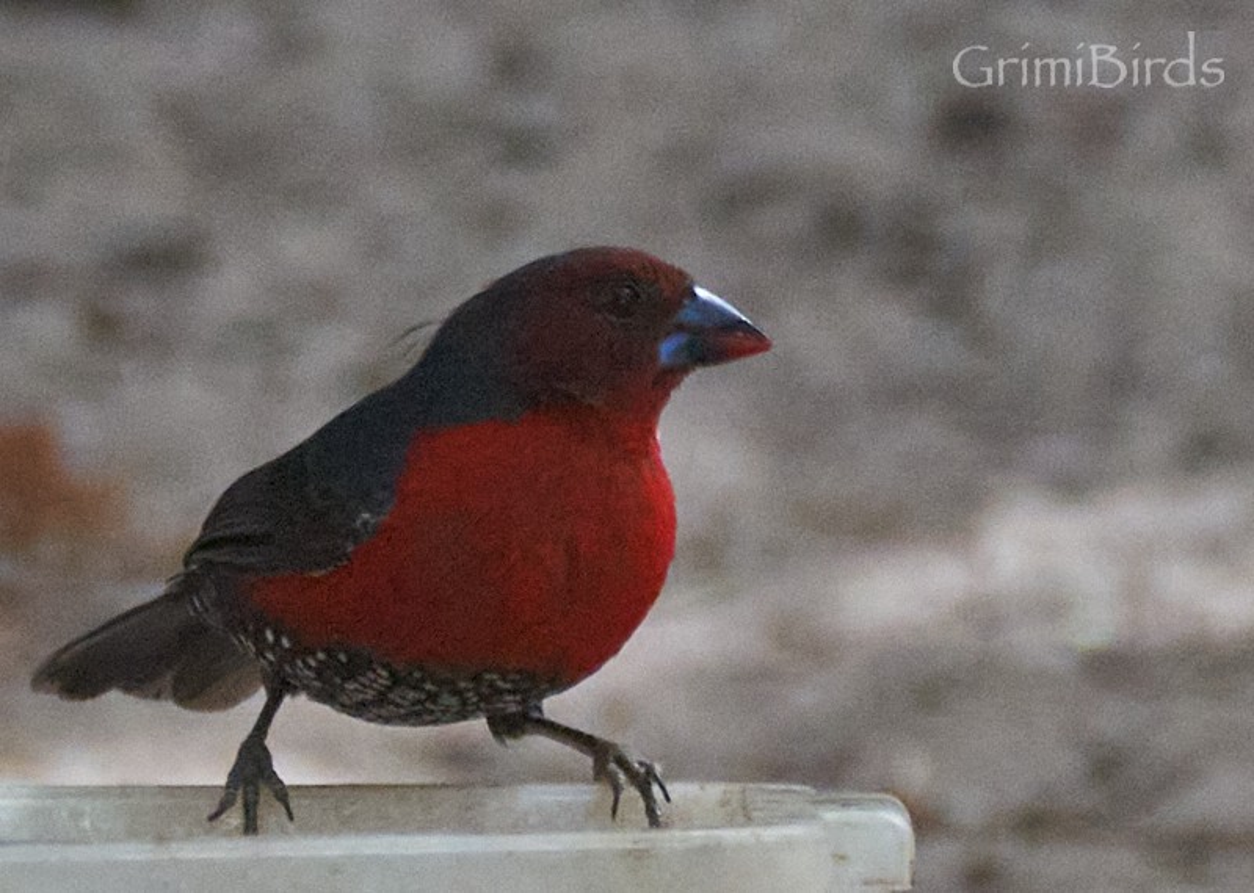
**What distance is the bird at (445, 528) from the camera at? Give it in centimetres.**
43.2 cm

